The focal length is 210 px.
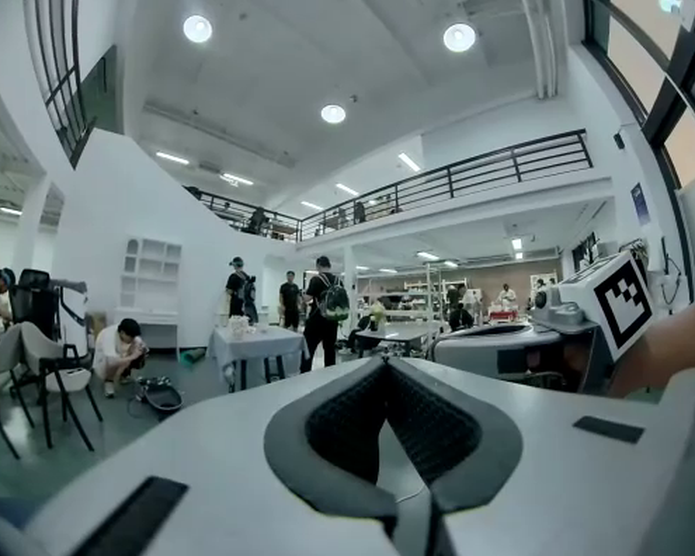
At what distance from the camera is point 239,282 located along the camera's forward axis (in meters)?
4.434

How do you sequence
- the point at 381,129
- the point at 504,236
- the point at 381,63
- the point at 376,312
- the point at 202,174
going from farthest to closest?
the point at 202,174, the point at 381,129, the point at 504,236, the point at 381,63, the point at 376,312

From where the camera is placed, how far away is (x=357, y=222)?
22.345 feet

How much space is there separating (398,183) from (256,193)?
820.2 centimetres

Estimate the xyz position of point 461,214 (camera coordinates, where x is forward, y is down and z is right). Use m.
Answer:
(3.996, -1.367, 2.430)

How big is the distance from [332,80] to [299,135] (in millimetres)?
2633

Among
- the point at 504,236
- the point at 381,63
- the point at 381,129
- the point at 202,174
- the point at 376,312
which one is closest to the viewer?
the point at 376,312

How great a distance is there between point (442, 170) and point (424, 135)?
5.581 feet

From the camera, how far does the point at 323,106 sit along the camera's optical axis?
18.010ft

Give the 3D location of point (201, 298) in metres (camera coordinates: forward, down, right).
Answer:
(4.388, 0.495, -3.230)

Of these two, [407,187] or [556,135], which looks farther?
[407,187]

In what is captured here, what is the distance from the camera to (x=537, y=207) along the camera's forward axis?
2898mm

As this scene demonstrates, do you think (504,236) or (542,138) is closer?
(542,138)

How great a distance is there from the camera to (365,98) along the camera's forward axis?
514.0 cm

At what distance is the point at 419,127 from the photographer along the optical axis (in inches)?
198.86

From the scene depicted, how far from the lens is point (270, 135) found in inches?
266.41

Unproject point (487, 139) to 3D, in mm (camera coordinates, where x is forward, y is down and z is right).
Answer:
(3864, -3439, 3400)

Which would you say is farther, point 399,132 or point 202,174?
point 202,174

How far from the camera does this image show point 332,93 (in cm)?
500.7

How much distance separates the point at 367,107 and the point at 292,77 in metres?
2.435

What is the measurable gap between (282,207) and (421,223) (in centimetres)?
857.0

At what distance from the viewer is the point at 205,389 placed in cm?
266.4

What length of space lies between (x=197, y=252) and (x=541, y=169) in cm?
777.9
